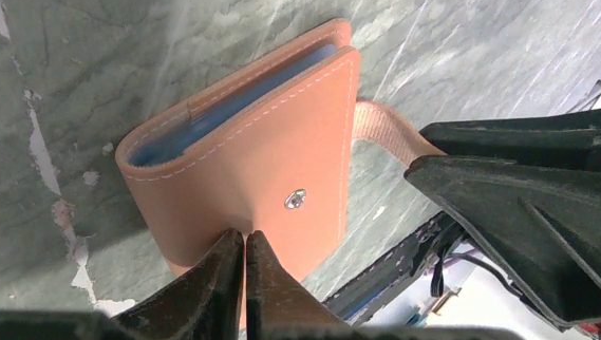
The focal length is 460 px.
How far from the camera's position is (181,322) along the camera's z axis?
74mm

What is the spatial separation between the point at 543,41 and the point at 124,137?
293 mm

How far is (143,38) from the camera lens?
9.8cm

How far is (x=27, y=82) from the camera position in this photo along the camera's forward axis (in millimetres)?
86

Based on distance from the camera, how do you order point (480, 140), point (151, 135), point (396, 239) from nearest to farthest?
point (151, 135)
point (480, 140)
point (396, 239)

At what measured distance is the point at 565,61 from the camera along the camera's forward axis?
15.17 inches

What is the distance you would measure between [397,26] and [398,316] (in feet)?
1.612

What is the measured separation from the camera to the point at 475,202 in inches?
6.26

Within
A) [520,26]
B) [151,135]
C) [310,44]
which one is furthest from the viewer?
[520,26]

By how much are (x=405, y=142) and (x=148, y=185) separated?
0.098 meters

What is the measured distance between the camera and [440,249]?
17.68 inches

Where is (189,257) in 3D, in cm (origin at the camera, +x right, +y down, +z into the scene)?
(-3.3, 2.6, 13.3)

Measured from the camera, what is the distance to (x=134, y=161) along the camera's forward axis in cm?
10.8

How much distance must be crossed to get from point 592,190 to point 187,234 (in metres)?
0.117

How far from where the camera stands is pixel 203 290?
0.090m

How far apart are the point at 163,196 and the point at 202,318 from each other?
43mm

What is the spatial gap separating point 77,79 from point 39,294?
0.066 m

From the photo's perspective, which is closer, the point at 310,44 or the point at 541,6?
the point at 310,44

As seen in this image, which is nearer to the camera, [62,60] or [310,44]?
[62,60]

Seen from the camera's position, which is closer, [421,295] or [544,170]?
[544,170]

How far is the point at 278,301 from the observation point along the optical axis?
87 mm

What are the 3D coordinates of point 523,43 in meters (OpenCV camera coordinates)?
(0.131, -0.074, 0.283)

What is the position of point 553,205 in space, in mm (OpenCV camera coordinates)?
(79, 11, 148)
